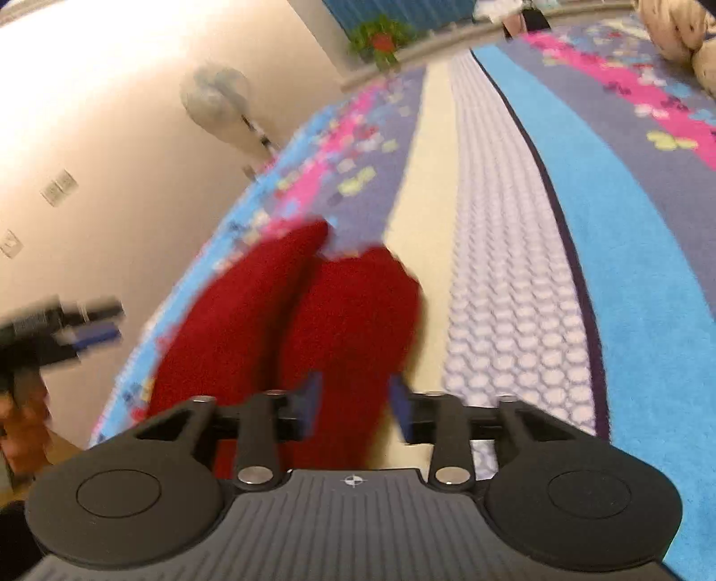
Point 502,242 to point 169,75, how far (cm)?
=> 225.7 centimetres
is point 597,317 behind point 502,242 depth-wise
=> No
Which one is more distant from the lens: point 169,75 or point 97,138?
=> Looks like point 169,75.
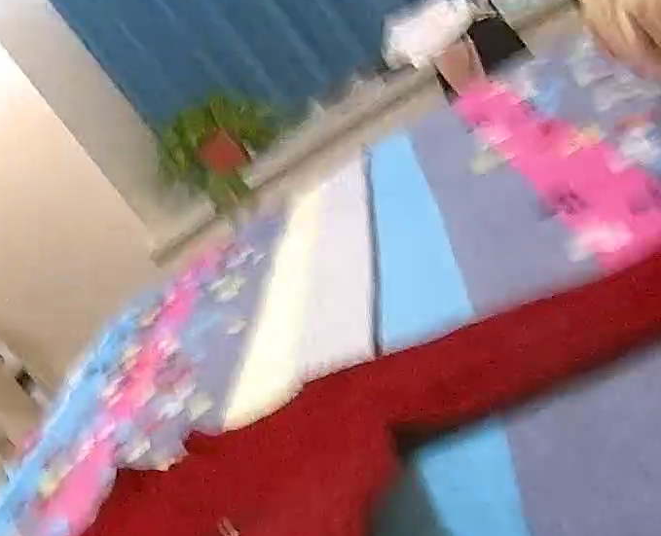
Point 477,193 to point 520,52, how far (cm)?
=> 118.5 centimetres
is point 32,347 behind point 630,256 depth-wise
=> Yes
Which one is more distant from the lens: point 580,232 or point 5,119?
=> Looks like point 5,119.
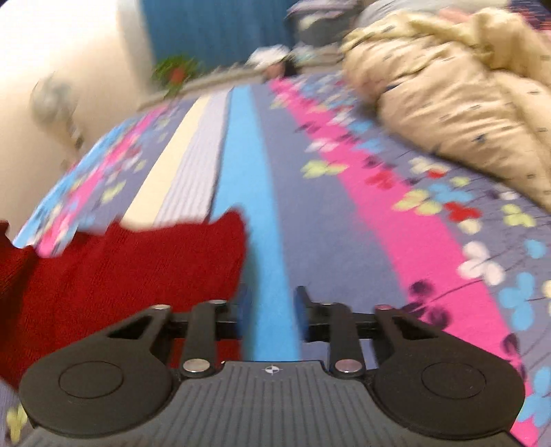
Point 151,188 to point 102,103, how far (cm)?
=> 180.6 centimetres
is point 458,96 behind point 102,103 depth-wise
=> No
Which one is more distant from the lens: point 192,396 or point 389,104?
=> Looks like point 389,104.
